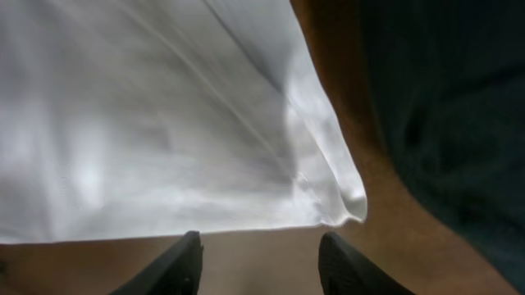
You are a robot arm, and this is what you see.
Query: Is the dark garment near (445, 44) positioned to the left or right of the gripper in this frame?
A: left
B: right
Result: B
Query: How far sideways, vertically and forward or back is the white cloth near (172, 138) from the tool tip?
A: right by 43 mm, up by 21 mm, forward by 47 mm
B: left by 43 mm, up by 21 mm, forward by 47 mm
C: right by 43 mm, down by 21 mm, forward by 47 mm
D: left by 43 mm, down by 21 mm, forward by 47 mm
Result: B
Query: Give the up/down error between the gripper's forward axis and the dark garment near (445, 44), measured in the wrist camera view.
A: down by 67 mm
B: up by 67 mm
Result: B
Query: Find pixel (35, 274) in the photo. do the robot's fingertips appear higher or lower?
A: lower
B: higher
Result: B
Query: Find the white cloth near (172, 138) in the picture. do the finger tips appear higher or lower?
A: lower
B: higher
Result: A
